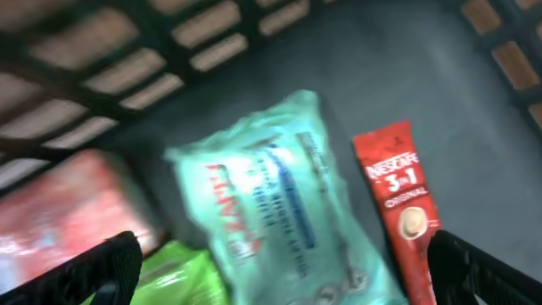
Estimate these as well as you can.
Q: Using pixel coordinates with the origin at the top-left corner, does the green packet at column 179, row 278 have a larger x value than the teal packet at column 262, row 184? Answer in JSON.
A: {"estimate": "no"}
Q: From which side of the photo should a sideways-moving cover start so that the teal packet at column 262, row 184 stays visible longer than the green packet at column 179, row 278, right or left? Answer in JSON.
A: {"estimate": "left"}
